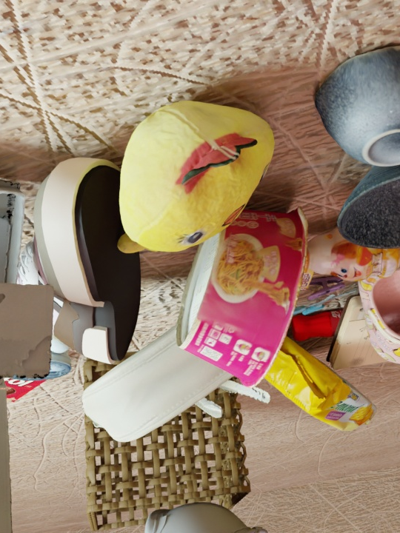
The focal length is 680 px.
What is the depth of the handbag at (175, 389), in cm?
79.5
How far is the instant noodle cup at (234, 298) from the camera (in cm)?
64.5
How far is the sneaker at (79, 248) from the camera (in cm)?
61.8
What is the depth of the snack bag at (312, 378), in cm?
99.2
